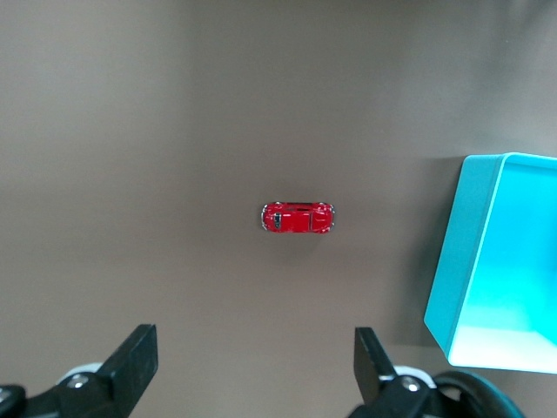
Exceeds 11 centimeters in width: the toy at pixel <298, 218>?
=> Nope.
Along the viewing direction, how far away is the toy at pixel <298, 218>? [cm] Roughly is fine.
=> Approximately 50 centimeters.
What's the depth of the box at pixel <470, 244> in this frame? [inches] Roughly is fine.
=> Looks like 19 inches.
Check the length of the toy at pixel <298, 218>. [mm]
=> Around 111 millimeters long.
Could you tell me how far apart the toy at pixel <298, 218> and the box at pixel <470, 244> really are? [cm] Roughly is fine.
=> Just about 25 centimeters.
